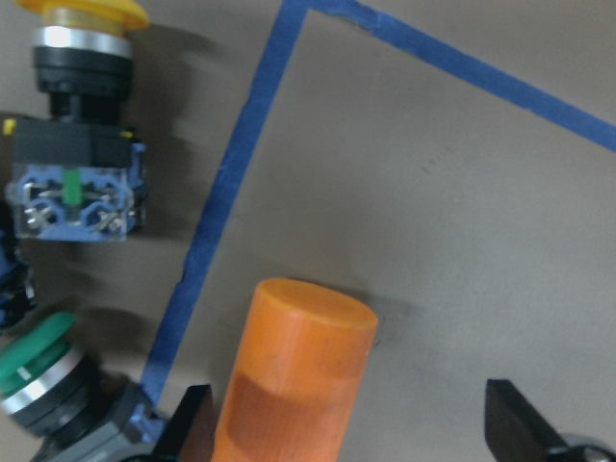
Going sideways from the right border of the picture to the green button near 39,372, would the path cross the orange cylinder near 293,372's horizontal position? yes
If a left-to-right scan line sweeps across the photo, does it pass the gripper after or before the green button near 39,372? after
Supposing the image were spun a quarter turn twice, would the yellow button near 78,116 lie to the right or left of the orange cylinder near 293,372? right
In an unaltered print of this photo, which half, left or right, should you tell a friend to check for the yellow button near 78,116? left
